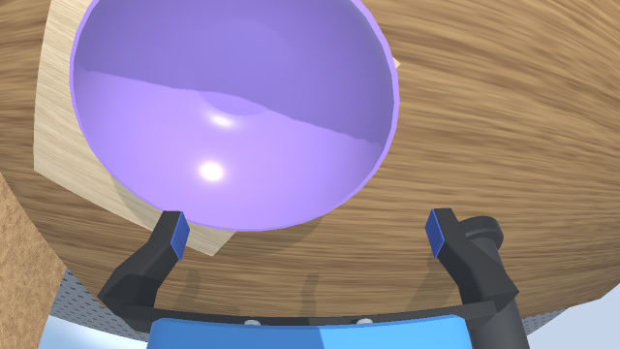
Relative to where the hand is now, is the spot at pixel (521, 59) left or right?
My answer: right.
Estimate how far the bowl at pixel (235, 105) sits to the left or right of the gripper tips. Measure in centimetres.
5.4 centimetres to the left to line up with the bowl at pixel (235, 105).
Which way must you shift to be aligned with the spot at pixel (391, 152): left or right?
Right, judging by the image.
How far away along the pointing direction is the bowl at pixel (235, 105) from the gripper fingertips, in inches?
About 4.9 inches.
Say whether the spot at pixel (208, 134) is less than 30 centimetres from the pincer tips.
Yes.
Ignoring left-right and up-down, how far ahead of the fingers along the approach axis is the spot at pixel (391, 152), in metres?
Approx. 0.132 metres.
